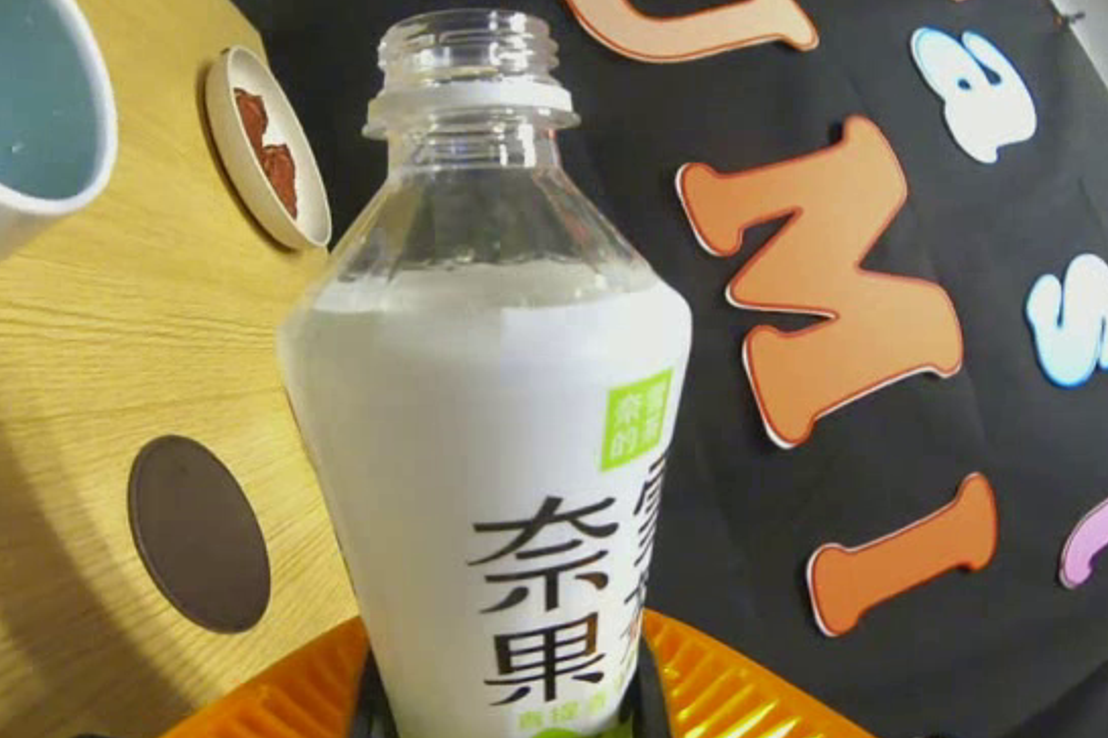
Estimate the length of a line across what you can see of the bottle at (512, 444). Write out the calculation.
Real span ≈ 4.8 cm
Opposite edges: (297, 420), (663, 462)
Span in pixels = √((663 − 297)² + (462 − 420)²) = 368 px
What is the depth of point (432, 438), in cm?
7.4
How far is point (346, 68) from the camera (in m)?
0.680
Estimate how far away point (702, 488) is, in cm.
64.8
